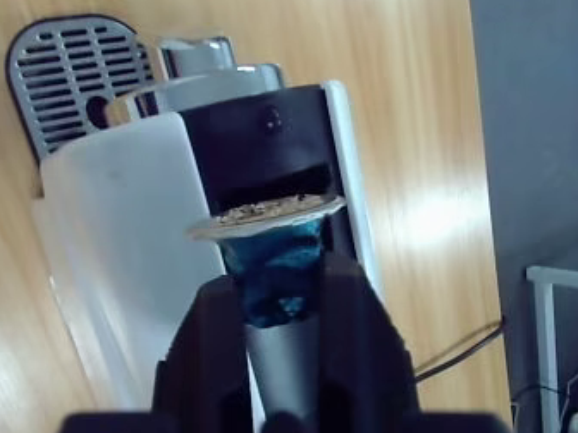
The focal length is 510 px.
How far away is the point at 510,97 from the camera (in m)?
1.726

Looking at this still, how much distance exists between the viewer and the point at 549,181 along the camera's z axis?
6.090 feet

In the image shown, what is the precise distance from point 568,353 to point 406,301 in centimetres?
185.6

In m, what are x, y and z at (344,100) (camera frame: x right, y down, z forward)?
(0.019, -0.039, 0.183)

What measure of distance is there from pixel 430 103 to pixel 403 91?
0.035 m

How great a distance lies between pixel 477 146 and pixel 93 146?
1.484 feet

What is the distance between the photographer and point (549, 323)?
1800 mm

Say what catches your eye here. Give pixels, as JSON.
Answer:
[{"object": "blue capsule", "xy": [255, 219]}]

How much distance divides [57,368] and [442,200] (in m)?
0.372

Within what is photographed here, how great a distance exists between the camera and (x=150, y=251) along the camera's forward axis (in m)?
0.152

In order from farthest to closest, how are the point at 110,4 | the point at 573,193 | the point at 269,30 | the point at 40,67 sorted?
the point at 573,193 > the point at 269,30 > the point at 110,4 > the point at 40,67

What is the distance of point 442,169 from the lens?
50.6 cm

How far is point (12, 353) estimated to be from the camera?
31.0cm

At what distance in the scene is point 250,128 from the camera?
0.510 feet

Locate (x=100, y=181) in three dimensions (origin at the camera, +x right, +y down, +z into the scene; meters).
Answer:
(-0.056, -0.010, 0.154)

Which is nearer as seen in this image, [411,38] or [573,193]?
[411,38]

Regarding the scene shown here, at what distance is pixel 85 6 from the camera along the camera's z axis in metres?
0.335

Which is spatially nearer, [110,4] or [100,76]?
[100,76]
